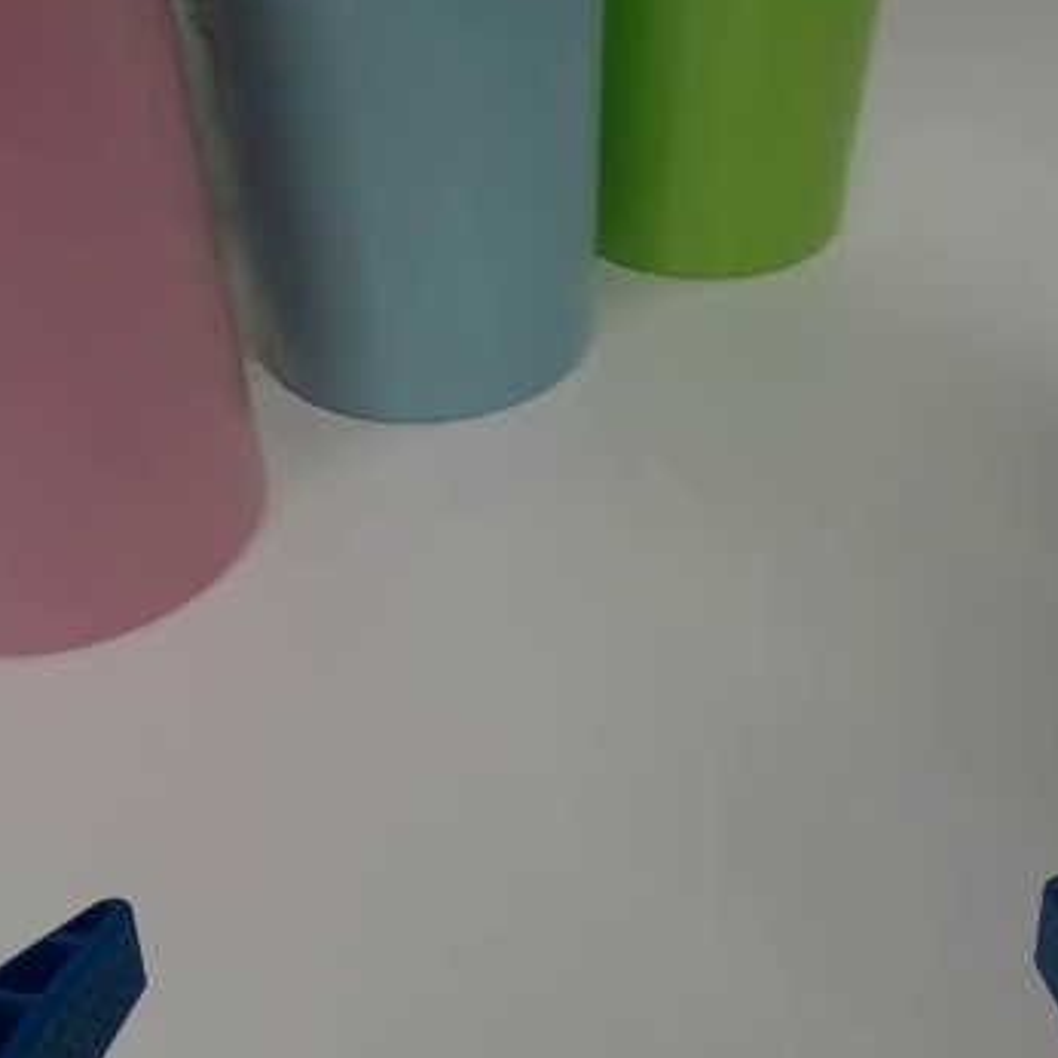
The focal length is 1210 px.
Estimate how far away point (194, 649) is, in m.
0.41
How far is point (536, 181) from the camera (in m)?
0.45
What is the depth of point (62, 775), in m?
0.37
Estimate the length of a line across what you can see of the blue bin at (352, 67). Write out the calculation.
True size ≈ 13.7 cm
Edges: (212, 67), (597, 67)
Size in the image = 597 − 212 = 385 px
